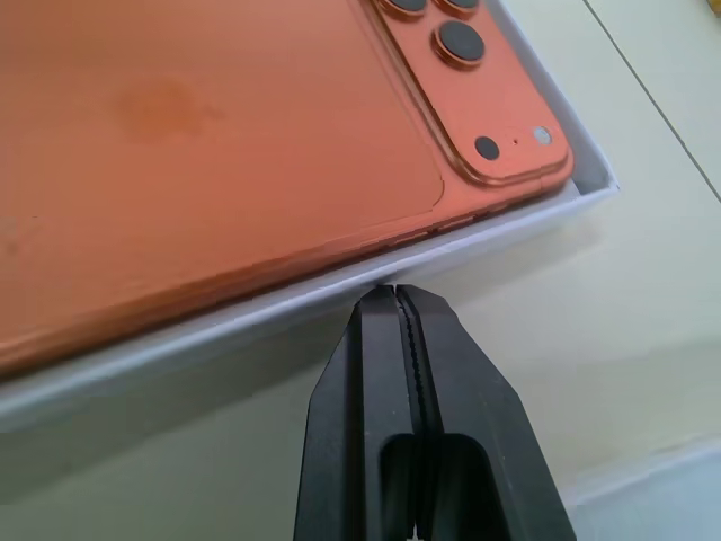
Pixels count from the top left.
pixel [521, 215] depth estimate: 4.4 in
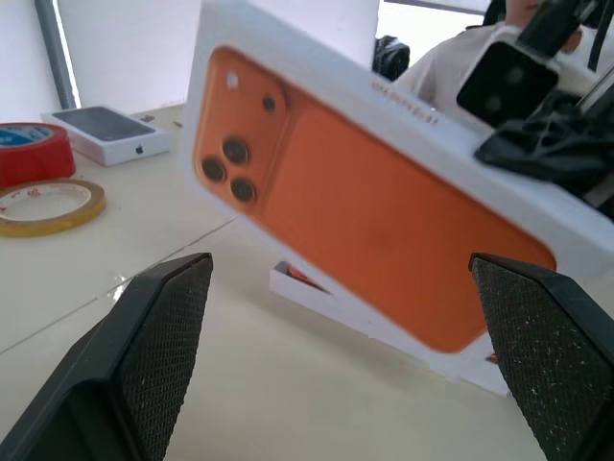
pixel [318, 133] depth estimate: 6.2 in
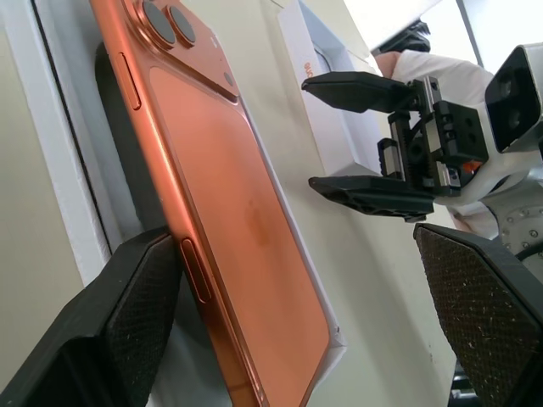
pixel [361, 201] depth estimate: 7.0 in
